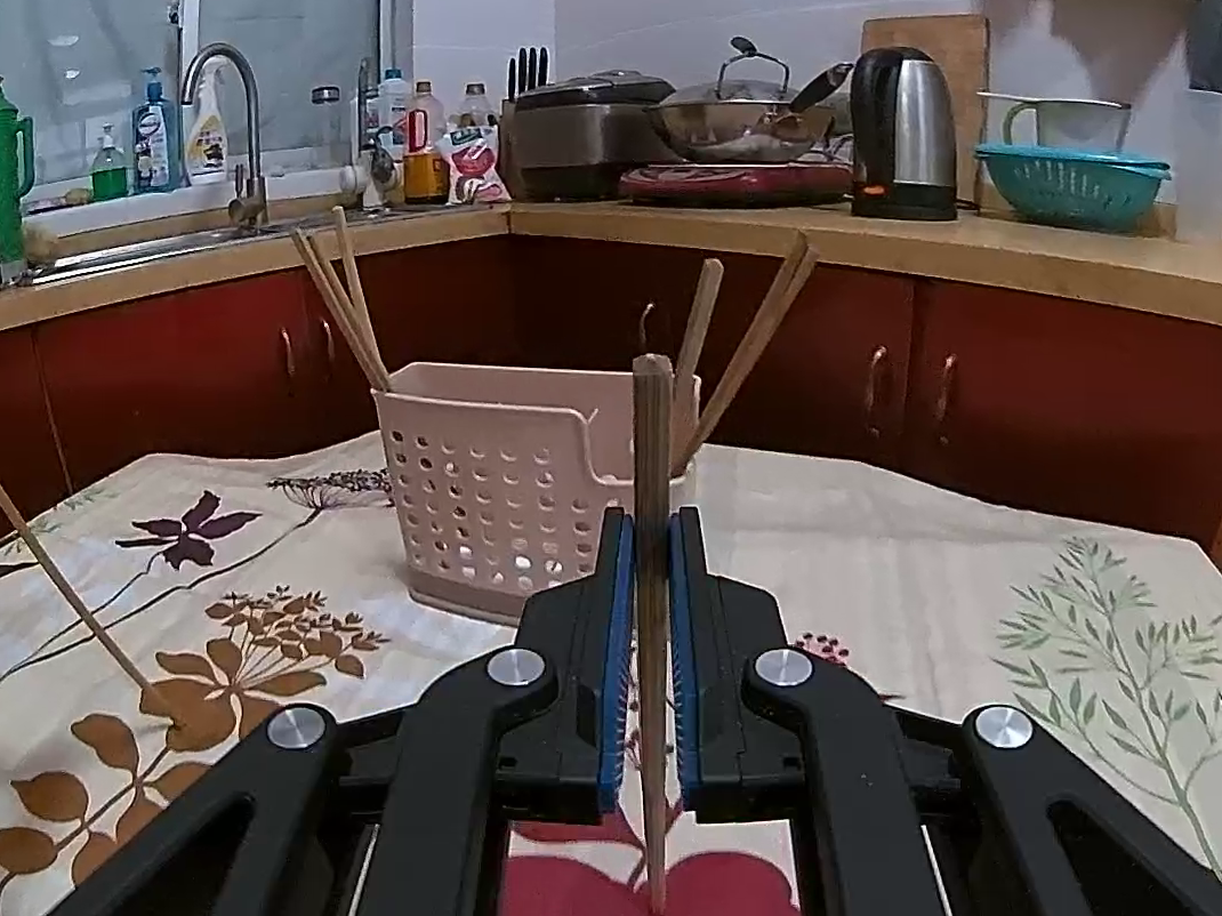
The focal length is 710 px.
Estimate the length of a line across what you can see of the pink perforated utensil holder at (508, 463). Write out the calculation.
Real size ~ 15.7 cm
Opposite edges: (503, 368), (503, 620)
Apparent size = 620 - 368 = 252 px
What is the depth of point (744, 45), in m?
1.051
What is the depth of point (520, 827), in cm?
25.5
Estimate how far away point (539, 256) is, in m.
1.137
